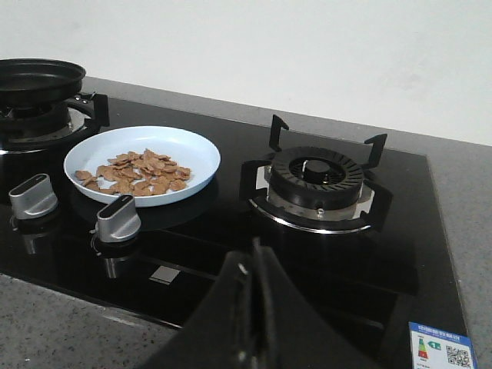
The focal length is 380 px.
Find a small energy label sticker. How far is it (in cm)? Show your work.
Location: (440, 345)
Edges: (410, 345), (472, 345)
Span in the image = 472 − 410 = 62 px
Physical span ≈ 4.9 cm
Depth = focal length × physical span ÷ span in the image = 380 × 4.9 ÷ 62 = 30.0 cm
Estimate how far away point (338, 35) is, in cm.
64.4
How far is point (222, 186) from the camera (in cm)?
46.1
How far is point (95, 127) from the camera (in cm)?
56.5
